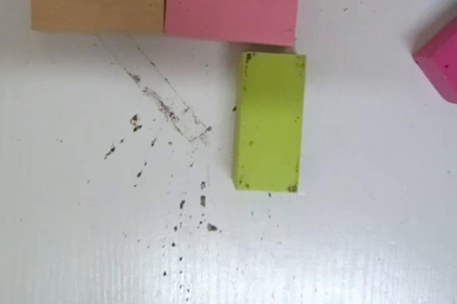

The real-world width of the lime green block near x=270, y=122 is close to 3.1 cm.
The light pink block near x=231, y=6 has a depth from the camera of 18.5 cm.
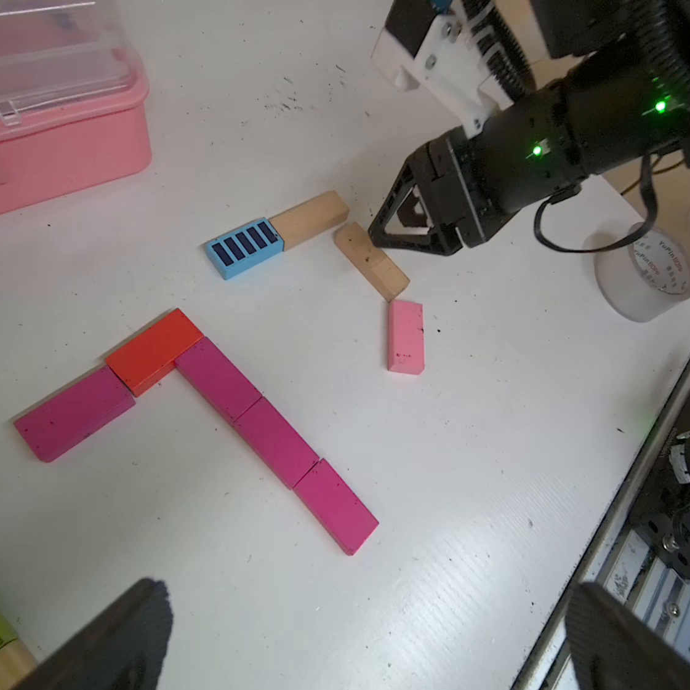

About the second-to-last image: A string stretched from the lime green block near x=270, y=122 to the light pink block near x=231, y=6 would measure 5.2 cm.
